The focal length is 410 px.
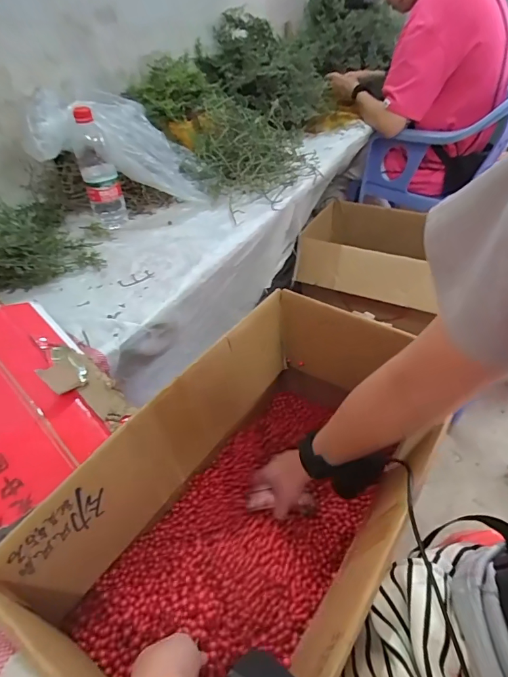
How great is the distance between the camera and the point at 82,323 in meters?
0.623

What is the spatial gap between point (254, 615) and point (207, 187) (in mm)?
792

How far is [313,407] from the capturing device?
66.2 cm

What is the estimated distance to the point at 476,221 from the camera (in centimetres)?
26.3

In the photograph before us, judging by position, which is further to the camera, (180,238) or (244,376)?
(180,238)

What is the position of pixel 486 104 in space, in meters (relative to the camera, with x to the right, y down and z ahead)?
(0.671, -0.677, 1.200)

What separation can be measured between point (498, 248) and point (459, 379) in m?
0.116

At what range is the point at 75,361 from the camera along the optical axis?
0.517 m

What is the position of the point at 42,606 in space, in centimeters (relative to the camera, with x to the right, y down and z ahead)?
(-19.5, 24.7, 38.2)

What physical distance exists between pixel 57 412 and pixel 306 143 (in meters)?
0.969

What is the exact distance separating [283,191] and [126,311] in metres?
0.463

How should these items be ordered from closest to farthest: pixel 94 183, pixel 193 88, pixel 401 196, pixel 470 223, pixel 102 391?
1. pixel 470 223
2. pixel 102 391
3. pixel 94 183
4. pixel 193 88
5. pixel 401 196

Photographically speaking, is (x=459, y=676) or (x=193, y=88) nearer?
(x=459, y=676)

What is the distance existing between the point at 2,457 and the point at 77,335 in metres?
0.219

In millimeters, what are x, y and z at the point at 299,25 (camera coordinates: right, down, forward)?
(176, -1210, 1605)

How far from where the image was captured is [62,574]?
1.256ft

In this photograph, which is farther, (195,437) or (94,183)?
(94,183)

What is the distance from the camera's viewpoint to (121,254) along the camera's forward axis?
2.532 feet

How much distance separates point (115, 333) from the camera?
607 mm

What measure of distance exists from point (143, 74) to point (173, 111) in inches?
6.38

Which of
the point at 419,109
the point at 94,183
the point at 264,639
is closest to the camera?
the point at 264,639

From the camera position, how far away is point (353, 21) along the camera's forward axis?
1457 millimetres

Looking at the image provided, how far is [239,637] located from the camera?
1.318 ft
